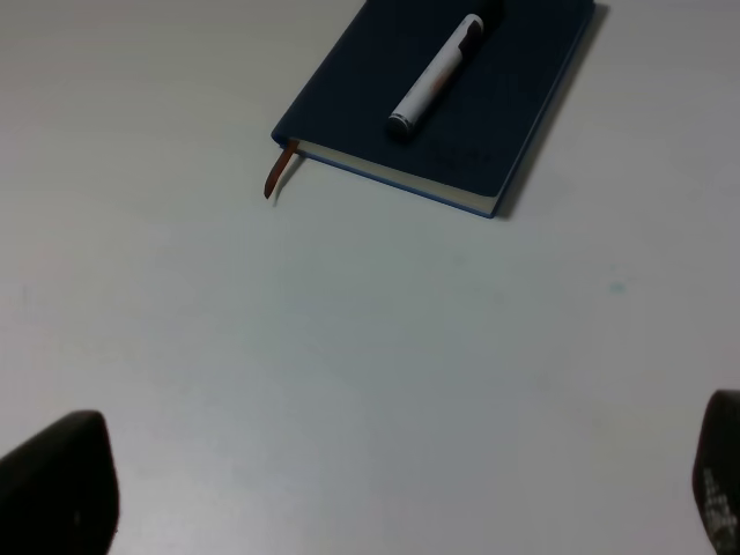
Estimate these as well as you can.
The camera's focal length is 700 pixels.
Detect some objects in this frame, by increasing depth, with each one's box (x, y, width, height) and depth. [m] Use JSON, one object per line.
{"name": "dark blue notebook", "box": [272, 0, 322, 217], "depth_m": 0.422}
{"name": "white marker pen", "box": [386, 0, 117, 140], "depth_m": 0.453}

